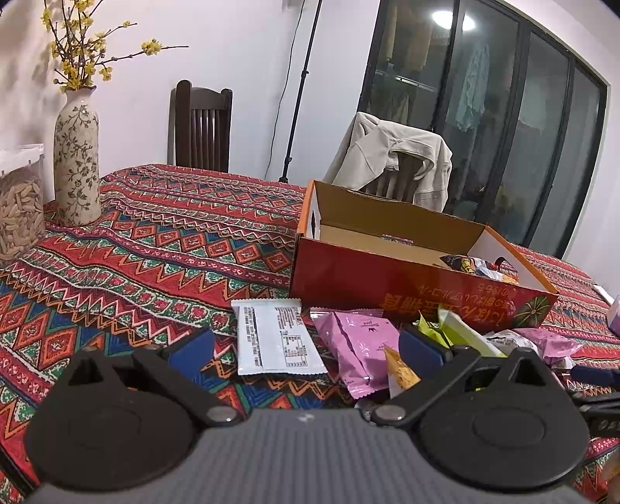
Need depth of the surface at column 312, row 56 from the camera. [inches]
57.0
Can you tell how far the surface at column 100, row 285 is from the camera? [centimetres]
21.8
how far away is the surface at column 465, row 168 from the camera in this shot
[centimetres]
215.7
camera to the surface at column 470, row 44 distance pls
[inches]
60.3
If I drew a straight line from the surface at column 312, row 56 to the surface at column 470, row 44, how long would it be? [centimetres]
133.5
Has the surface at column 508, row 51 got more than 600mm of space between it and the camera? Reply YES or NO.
YES
